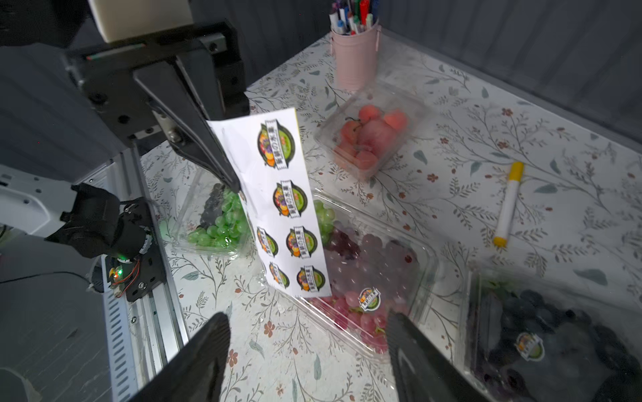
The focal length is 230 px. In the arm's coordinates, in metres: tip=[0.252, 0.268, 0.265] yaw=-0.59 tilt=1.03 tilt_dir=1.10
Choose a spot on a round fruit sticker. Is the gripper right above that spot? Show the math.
Round fruit sticker: at (368, 298)
Where the gripper would land: (346, 341)
Error right in the picture ≈ 0.032 m
Error up in the picture ≈ 0.036 m
Picture right, in the arm's axes = (cos(yaw), sin(yaw)) = (cos(-0.59), sin(-0.59)) = (0.831, -0.556)
Picture up, in the arm's axes = (-sin(yaw), cos(yaw)) = (0.556, 0.831)
Move = error right * picture right + error up * picture up = 0.032 * (0.831, -0.556) + 0.036 * (0.556, 0.831) = (0.047, 0.012) m
Goal = tip + move = (0.252, 0.268) + (0.047, 0.012) = (0.299, 0.280) m
Distance to move = sqrt(0.047^2 + 0.012^2) = 0.049 m
Lined up (within 0.02 m)? 0.049 >= 0.02, so no
